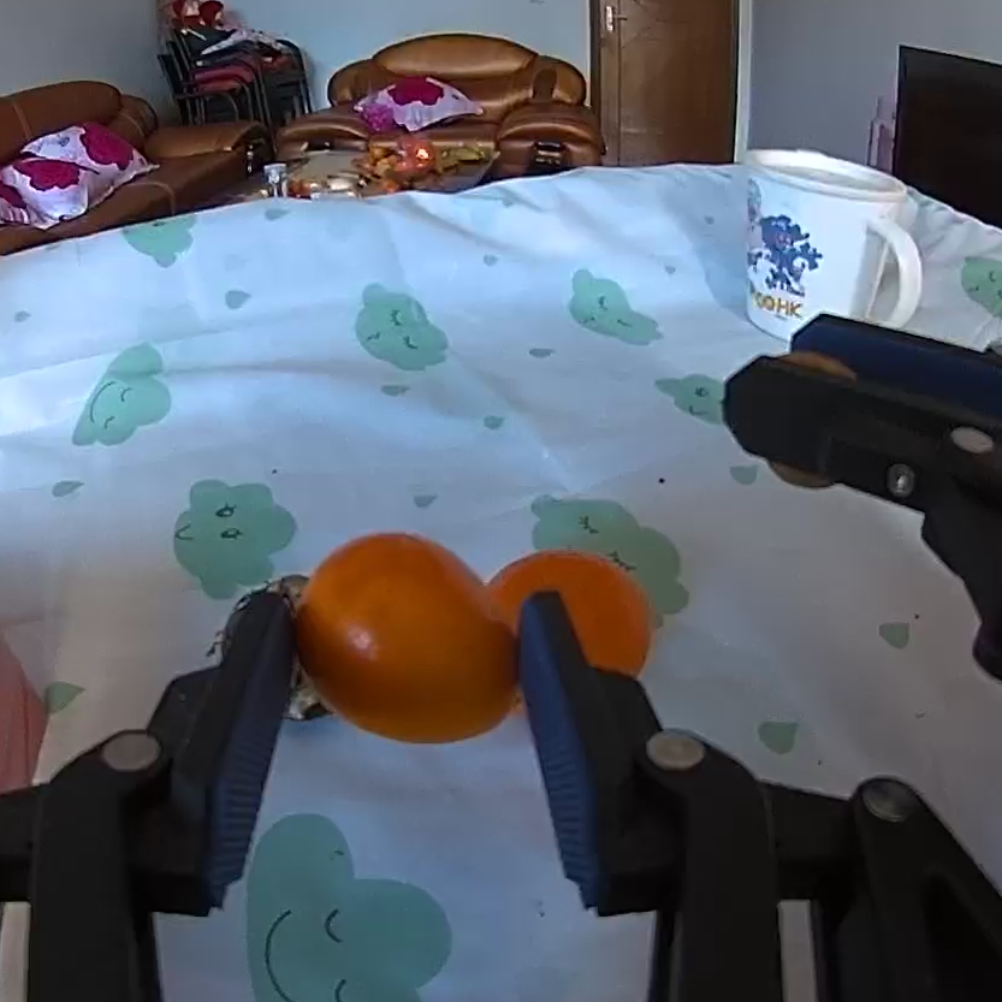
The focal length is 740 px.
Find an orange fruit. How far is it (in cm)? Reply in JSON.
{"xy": [408, 647], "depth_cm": 11.0}
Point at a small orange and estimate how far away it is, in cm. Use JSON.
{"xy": [608, 604], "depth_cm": 17.7}
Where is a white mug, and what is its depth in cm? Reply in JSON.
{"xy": [822, 219], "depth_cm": 32.6}
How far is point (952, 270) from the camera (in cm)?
37.8
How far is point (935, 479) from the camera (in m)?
0.088
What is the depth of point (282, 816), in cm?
16.0
